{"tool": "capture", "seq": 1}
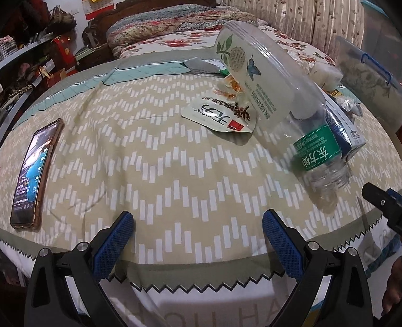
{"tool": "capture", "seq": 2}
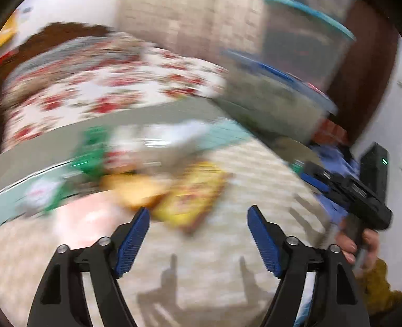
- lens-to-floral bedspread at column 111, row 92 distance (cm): 59.9
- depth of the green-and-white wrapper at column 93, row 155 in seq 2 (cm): 17.9
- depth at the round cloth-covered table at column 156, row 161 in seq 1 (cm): 14.1
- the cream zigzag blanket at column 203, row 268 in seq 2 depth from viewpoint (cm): 16.1
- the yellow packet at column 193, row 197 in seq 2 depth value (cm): 20.3
